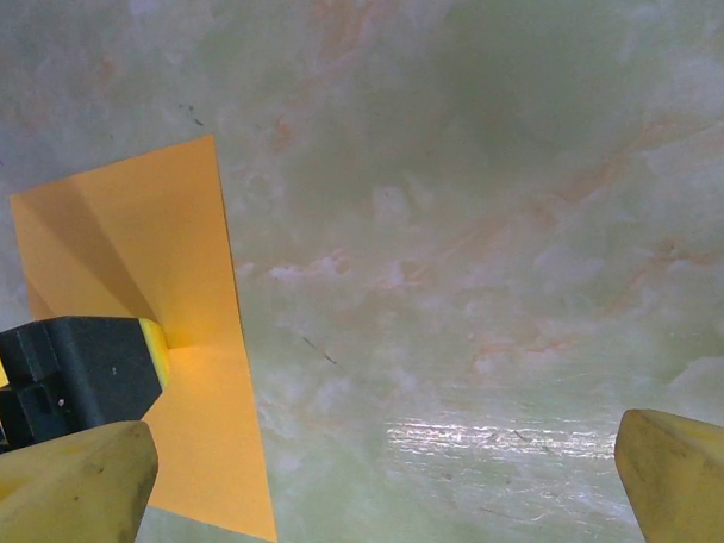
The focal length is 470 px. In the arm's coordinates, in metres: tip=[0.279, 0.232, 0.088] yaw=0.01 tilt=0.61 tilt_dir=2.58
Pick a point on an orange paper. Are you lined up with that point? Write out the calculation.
Orange paper: pixel (125, 238)
Spot straight below the gripper: (496, 340)
Error right in the image ≈ -0.201 m
Error up in the image ≈ 0.032 m
Image right, in the arm's axes = (cos(yaw), sin(yaw)) = (cos(0.01), sin(0.01)) = (1.000, 0.010)
Image up, in the arm's axes = (-sin(yaw), cos(yaw)) = (-0.010, 1.000)
Move = error right * image right + error up * image up = -0.201 * (1.000, 0.010) + 0.032 * (-0.010, 1.000) = (-0.201, 0.030) m
Target = tip + move = (0.279, 0.232) + (-0.201, 0.030) = (0.078, 0.262) m
Length of the move = sqrt((-0.201)^2 + 0.030^2) = 0.203 m
Lined up (within 0.02 m)? 0.203 >= 0.02, so no
